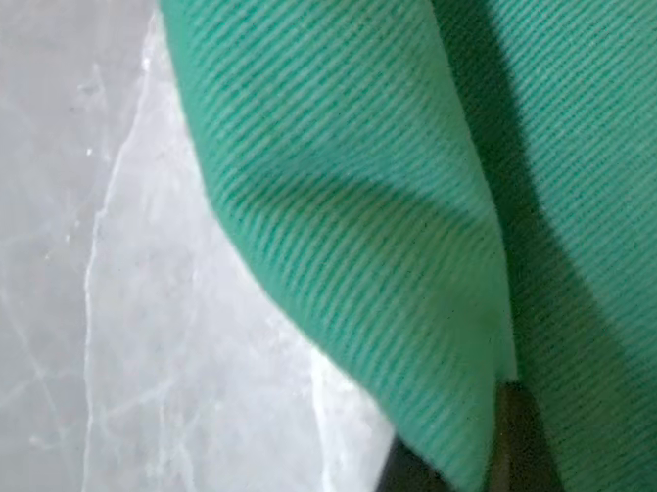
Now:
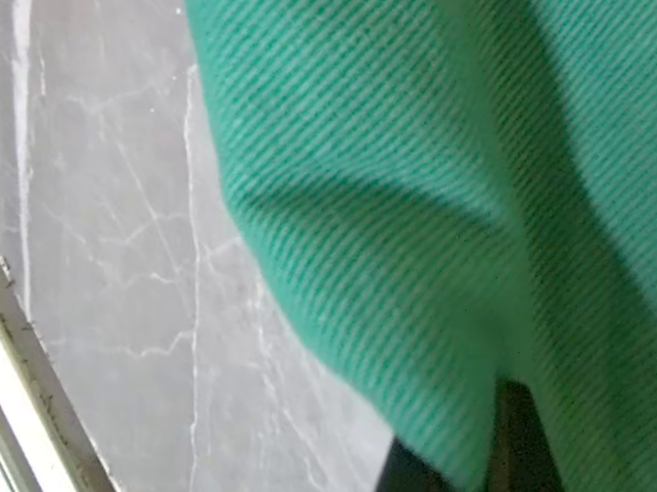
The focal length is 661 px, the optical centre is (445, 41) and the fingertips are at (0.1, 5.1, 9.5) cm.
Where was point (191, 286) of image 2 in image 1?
[79, 451]
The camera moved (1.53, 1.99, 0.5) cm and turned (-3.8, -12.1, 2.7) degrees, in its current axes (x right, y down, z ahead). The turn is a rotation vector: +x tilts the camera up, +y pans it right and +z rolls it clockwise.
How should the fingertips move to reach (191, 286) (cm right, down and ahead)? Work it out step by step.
Same point in image 1: (79, 451)
Lens distortion: small, but non-square pixels can throw off triangulation
Depth by eye ≈ 14.4 cm
Right of the camera ≈ -5.6 cm
Down from the camera ≈ 5.0 cm
Offset = (right, down, depth) − fingertips = (-5.6, 5.0, 14.4) − (0.1, 5.1, 9.5) = (-5.7, -0.1, 4.9) cm
Between the fingers? no
